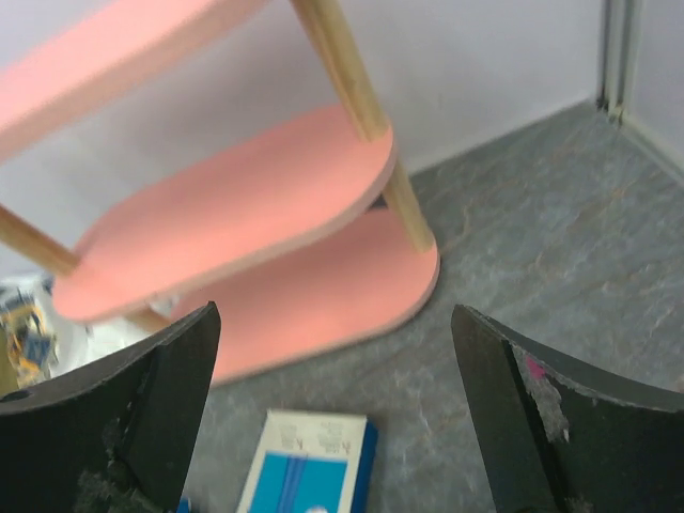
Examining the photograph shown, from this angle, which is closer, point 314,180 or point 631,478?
point 631,478

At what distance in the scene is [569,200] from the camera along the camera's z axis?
1.567 feet

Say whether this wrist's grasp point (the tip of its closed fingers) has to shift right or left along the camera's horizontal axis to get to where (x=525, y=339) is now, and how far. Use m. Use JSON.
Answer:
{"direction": "right", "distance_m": 0.049}

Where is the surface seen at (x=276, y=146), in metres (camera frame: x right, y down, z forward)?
(-0.065, -0.113, 0.427)

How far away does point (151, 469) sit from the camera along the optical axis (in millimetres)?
96

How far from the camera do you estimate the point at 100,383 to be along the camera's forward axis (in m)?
0.081

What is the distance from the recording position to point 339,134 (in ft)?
1.289

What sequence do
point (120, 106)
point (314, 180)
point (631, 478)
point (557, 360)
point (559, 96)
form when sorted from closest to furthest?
point (631, 478) → point (557, 360) → point (314, 180) → point (120, 106) → point (559, 96)

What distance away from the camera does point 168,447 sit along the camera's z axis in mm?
106

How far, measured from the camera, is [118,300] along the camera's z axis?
38.2cm

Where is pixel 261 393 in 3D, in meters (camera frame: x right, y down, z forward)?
(-0.093, 0.161, 0.495)

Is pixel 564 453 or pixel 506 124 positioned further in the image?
pixel 506 124

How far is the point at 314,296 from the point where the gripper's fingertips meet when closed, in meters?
0.365

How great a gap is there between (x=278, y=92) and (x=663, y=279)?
0.455 meters

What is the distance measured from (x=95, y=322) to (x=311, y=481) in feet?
0.821

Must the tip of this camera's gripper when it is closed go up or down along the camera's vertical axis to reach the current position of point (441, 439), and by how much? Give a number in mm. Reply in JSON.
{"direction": "down", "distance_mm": 147}

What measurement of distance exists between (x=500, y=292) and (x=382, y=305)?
0.128m

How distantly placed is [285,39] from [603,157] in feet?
1.298

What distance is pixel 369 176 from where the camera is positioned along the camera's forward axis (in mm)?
339

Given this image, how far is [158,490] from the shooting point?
0.328 feet

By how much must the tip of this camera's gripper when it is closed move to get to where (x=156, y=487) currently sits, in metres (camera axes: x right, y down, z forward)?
(-0.042, 0.034, -0.050)

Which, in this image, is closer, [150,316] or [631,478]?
[631,478]

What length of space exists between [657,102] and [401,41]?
29.6cm

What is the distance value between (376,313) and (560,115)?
0.375 m

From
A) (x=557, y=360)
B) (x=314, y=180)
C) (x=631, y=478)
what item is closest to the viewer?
(x=631, y=478)

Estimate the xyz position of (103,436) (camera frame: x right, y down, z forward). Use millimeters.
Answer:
(-44, 33, 77)

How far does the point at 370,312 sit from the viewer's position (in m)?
0.465
